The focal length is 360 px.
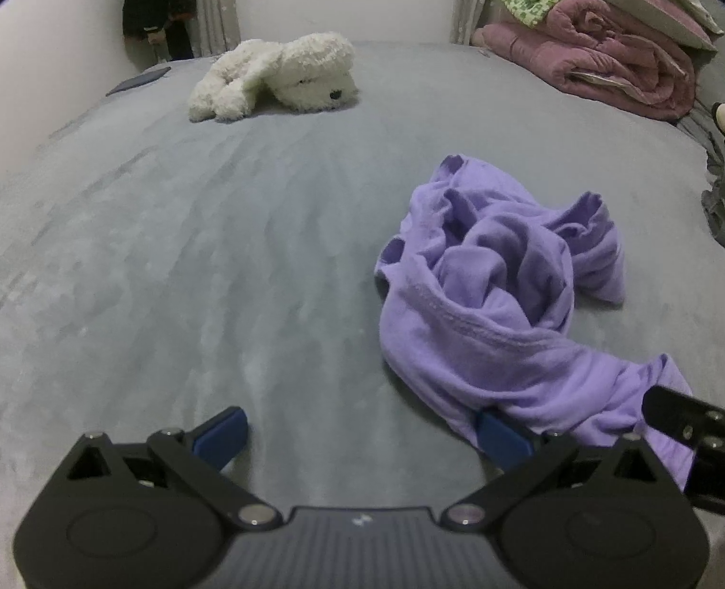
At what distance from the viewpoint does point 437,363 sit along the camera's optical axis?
0.14 metres

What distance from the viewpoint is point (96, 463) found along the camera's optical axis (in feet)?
0.23

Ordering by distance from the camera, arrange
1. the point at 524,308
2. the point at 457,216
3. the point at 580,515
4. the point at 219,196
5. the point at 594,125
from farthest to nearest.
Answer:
the point at 594,125, the point at 219,196, the point at 457,216, the point at 524,308, the point at 580,515

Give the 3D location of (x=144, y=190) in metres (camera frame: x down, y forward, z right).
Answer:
(-0.115, 0.317, -0.229)

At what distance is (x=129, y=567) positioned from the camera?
3.4 centimetres

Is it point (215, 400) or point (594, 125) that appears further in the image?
point (594, 125)

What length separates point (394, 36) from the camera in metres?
1.89

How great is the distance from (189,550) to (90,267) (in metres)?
0.28

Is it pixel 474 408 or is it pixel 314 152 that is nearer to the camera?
pixel 474 408

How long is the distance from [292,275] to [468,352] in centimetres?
12.2

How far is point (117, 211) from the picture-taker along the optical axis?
293mm

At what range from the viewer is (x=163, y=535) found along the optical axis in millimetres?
44

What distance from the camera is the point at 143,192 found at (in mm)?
315

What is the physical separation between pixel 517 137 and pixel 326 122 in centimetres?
24.0

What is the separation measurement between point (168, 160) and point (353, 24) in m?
2.20

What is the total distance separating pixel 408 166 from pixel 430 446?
0.844 feet

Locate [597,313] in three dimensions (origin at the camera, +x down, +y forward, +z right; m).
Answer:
(0.009, 0.191, 0.149)

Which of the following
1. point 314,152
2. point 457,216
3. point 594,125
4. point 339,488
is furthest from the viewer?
point 594,125

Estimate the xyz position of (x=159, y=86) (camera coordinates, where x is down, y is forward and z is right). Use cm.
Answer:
(-65.9, 83.5, -61.8)

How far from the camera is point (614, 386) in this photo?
5.81 inches

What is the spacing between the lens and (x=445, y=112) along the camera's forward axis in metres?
0.44

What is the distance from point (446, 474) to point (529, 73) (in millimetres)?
1035

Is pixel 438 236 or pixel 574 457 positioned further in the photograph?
pixel 438 236
